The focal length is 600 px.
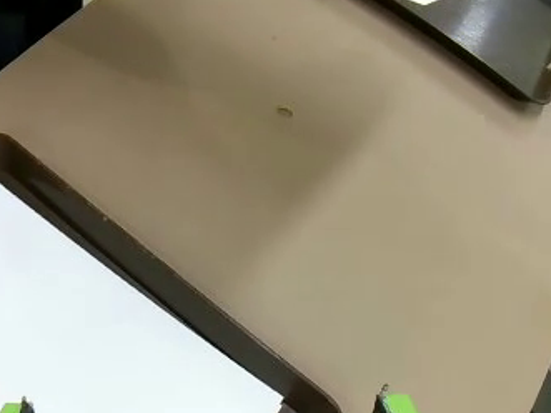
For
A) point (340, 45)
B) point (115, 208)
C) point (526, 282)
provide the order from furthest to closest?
point (340, 45) → point (526, 282) → point (115, 208)

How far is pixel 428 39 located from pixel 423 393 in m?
0.425

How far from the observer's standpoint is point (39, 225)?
1.533 feet

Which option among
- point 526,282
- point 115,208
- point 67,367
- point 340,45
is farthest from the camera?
point 340,45

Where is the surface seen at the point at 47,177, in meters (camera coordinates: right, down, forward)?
(-0.187, -0.026, 0.468)

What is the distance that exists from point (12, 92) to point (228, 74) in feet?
0.705

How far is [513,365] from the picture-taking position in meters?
0.524

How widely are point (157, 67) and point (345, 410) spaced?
368 mm

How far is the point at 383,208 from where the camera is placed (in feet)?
1.855

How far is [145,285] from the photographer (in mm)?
465

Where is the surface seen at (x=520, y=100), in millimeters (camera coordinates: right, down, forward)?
(303, -132, 695)

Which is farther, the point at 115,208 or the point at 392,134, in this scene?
the point at 392,134

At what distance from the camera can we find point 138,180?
1.688 feet

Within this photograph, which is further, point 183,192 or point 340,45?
point 340,45

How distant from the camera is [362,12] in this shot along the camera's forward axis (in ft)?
2.277

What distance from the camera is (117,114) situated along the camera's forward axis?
1.777 feet

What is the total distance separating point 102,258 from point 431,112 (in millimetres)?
386

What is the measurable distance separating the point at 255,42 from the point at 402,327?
33.0cm

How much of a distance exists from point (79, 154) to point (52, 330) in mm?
165

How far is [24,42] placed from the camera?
693 mm

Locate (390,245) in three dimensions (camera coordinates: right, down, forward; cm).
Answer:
(10.7, 3.5, 54.8)

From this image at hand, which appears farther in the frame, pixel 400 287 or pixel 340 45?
pixel 340 45

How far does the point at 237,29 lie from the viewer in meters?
0.629
